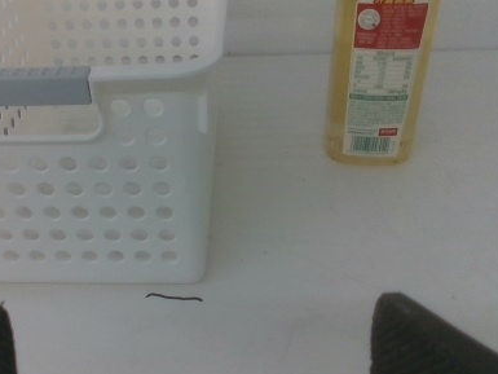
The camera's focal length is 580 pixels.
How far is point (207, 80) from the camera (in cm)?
25.1
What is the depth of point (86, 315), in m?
0.327
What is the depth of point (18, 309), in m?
0.334
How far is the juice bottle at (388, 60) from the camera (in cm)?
35.2
